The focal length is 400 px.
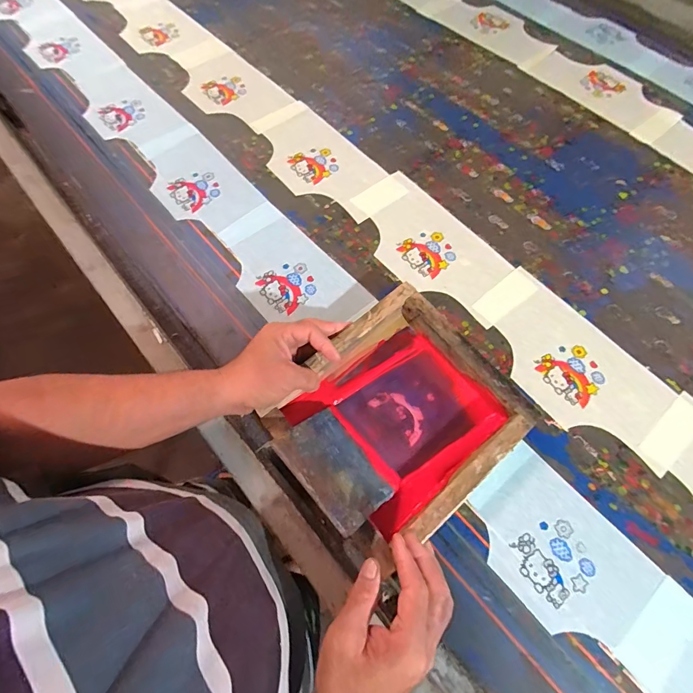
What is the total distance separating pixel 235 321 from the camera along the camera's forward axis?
1.860ft

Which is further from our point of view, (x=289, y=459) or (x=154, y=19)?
(x=154, y=19)

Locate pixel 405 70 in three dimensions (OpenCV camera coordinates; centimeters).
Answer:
(11.9, -55.3, 80.0)

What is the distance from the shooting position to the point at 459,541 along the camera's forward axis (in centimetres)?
44.7

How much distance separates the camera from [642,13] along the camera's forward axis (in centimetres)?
92.7

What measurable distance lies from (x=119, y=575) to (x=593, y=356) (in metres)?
0.577

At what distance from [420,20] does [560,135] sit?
436mm

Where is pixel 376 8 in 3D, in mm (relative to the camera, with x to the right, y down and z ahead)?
(68, -754, 889)

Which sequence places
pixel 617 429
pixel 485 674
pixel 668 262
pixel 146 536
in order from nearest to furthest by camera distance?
pixel 146 536 → pixel 485 674 → pixel 617 429 → pixel 668 262

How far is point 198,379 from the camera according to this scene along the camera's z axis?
16.90 inches

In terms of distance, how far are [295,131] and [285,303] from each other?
35.6 centimetres

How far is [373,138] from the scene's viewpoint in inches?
28.56

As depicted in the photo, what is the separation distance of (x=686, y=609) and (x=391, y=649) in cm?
34.4

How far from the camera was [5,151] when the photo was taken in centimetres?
72.0

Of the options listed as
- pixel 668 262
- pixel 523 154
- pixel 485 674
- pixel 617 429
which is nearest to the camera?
pixel 485 674

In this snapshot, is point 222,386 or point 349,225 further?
point 349,225

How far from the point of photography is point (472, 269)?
1.950 ft

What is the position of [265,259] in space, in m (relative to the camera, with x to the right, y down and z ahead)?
(-0.121, -0.131, 0.600)

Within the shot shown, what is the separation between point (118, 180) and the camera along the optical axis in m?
0.707

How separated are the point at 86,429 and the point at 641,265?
2.510 feet

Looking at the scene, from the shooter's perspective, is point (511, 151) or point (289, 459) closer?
point (289, 459)

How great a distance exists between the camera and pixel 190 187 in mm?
664

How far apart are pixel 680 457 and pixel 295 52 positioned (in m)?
0.954
